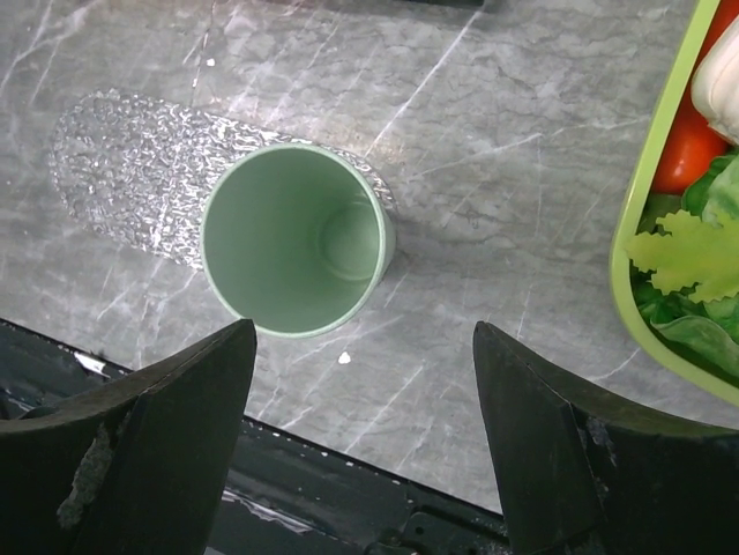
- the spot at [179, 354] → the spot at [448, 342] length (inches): 9.4
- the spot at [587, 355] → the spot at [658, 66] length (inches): 7.6
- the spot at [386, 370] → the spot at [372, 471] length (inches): 3.1
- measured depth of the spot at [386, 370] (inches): 13.2
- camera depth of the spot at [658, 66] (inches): 11.3
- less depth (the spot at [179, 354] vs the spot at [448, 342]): spot at [179, 354]
